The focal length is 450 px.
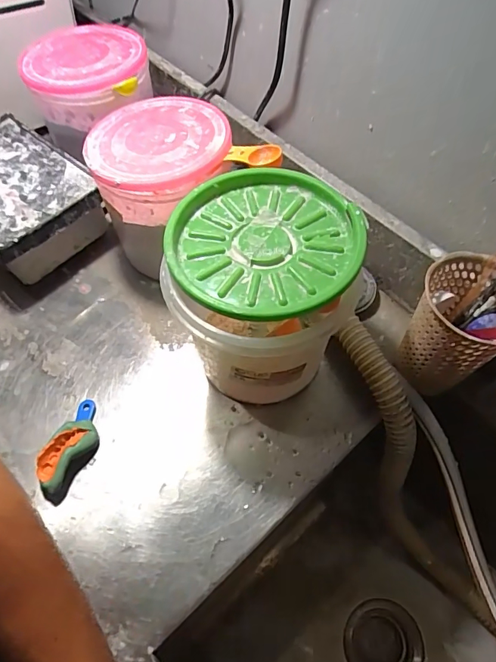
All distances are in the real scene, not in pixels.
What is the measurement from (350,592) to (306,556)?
7.8cm

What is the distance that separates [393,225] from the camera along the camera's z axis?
50.6 centimetres

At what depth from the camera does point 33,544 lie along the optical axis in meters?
0.292

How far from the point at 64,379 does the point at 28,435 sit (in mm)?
71

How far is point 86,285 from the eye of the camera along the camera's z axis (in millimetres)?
587

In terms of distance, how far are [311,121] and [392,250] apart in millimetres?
183

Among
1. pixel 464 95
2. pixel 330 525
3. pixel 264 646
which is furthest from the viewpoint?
pixel 330 525

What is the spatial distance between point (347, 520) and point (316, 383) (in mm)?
359

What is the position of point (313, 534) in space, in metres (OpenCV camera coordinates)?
(0.104, 0.319, 0.711)

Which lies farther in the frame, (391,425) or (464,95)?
(391,425)

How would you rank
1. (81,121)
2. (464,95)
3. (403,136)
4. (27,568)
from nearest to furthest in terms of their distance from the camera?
(27,568), (464,95), (403,136), (81,121)

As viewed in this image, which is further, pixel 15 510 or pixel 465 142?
pixel 465 142

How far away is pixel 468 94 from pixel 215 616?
2.325 ft

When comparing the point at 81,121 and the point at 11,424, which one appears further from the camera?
the point at 81,121

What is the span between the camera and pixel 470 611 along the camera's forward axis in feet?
2.104

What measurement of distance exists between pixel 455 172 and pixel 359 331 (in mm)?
183

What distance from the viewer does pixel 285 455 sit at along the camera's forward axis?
0.480 meters

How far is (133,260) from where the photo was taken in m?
0.597

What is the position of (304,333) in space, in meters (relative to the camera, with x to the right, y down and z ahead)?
(0.046, 0.002, 0.364)

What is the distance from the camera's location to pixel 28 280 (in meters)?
0.563

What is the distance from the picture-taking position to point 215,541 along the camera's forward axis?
1.422 ft

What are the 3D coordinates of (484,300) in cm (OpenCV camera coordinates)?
(22.9, -2.9, 43.7)

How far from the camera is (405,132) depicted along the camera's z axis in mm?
454
